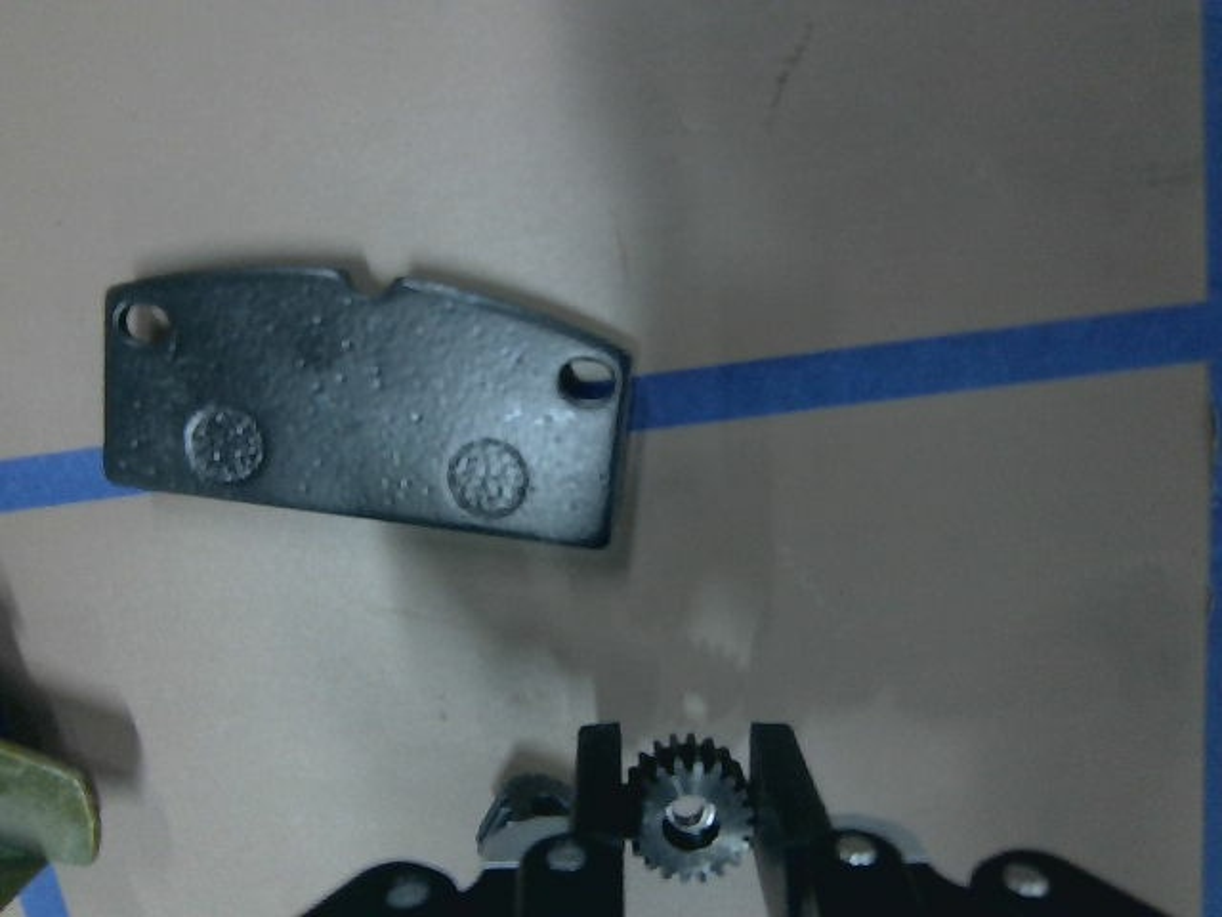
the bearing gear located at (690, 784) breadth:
1.8 cm
